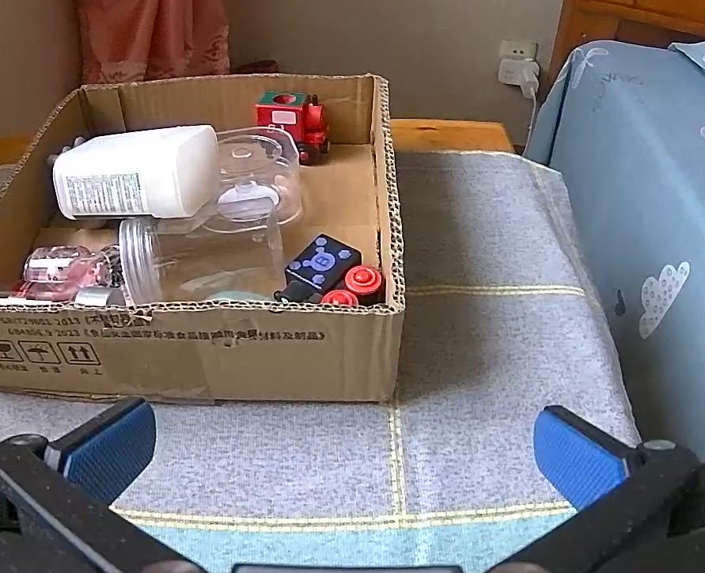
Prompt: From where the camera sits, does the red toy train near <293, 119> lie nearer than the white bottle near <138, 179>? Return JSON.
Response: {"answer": false}

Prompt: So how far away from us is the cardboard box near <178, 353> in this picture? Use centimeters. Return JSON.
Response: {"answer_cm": 27.8}

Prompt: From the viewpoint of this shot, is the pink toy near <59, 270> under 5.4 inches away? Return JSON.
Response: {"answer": false}

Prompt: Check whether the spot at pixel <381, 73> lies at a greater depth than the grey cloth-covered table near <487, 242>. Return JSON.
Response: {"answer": true}

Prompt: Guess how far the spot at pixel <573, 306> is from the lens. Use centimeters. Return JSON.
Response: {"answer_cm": 37.5}

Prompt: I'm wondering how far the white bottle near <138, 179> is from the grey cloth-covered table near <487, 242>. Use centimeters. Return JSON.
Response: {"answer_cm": 24.4}

